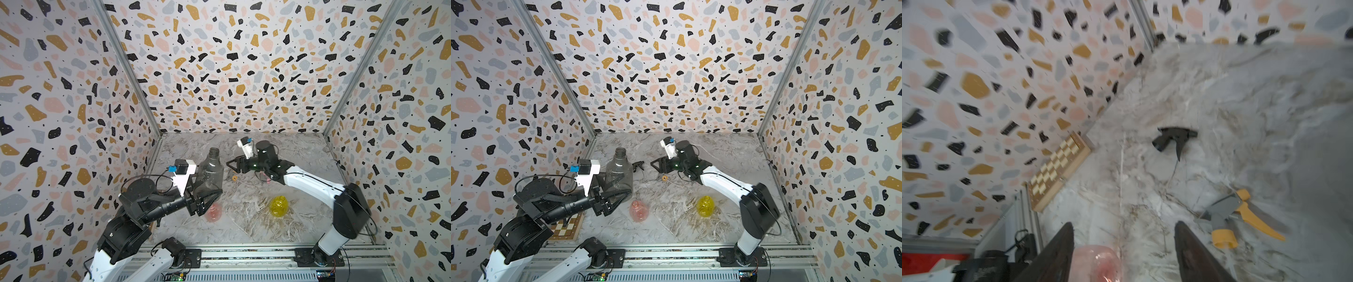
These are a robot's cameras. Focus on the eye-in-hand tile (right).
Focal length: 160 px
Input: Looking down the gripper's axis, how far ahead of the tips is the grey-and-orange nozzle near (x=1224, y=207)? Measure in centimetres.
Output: 11.4 centimetres
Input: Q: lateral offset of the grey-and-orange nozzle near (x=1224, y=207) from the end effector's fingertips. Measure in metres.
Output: Right 0.154 metres
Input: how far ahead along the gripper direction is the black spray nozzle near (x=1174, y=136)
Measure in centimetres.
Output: 25.6 centimetres
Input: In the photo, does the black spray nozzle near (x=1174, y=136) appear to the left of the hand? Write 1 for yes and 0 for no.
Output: 0
